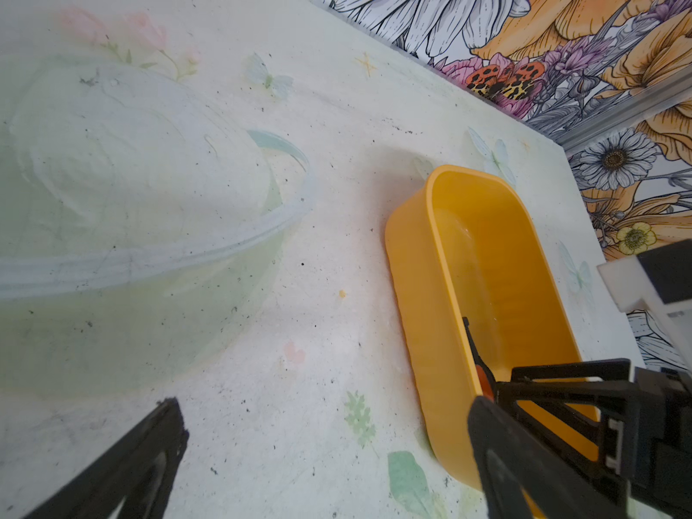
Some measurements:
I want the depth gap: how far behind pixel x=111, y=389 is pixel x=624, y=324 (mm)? 433
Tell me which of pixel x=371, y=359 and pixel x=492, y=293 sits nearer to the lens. pixel x=371, y=359
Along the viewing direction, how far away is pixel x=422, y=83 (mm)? 407
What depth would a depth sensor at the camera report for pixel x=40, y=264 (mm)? 136
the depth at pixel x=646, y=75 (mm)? 573
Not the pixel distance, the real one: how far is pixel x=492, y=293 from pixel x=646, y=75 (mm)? 584
